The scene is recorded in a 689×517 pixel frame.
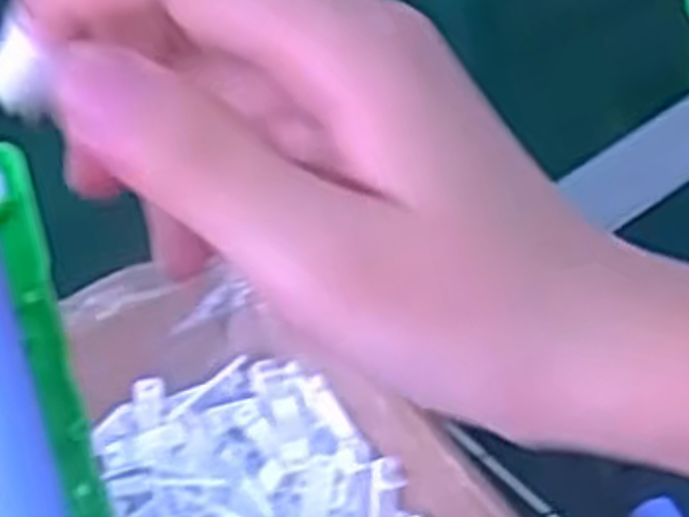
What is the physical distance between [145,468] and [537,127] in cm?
69.4

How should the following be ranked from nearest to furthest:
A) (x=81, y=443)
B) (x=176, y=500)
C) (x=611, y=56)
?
(x=81, y=443), (x=176, y=500), (x=611, y=56)

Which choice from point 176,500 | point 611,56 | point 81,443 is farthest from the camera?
point 611,56

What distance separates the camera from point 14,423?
22.2 centimetres

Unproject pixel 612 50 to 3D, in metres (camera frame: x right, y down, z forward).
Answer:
(0.218, -0.170, 1.044)

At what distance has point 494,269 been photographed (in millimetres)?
222

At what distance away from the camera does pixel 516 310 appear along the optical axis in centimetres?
22.4

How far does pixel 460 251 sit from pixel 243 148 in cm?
4.0

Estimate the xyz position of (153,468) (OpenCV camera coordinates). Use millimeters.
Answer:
(-69, 77, 484)

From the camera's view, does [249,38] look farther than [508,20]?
No

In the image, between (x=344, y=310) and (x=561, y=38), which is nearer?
(x=344, y=310)

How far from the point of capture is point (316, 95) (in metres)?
0.220

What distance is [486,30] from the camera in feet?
3.598

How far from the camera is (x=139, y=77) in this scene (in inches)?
8.44

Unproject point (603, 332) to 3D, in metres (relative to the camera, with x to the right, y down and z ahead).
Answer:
(0.046, 0.013, 0.229)

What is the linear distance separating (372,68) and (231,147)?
28 mm

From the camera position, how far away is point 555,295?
0.226m

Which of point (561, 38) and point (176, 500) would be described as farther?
point (561, 38)

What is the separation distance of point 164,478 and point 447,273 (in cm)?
28.2

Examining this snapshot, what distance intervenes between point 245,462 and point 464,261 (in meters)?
0.262

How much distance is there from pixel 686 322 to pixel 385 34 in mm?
75

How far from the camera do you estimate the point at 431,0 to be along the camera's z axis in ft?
3.608

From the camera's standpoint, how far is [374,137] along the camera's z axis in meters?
0.220
